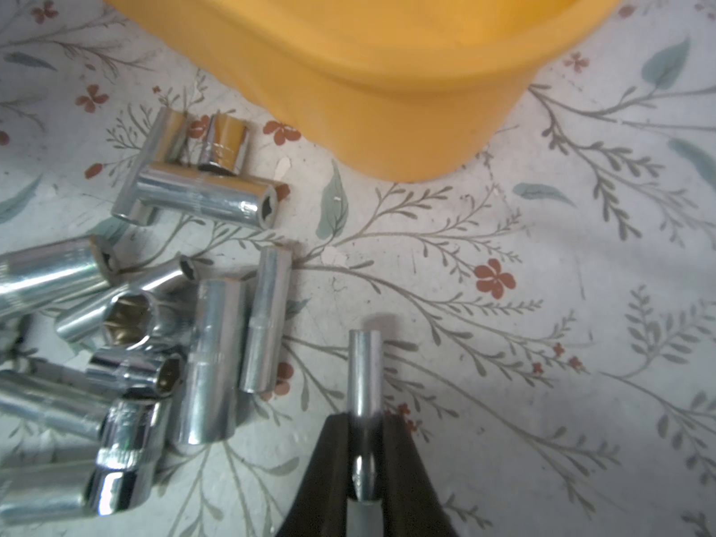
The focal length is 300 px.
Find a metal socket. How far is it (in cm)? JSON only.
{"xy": [258, 375], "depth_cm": 10.3}
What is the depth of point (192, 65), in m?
0.143
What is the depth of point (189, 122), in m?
0.135
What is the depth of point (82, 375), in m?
0.113
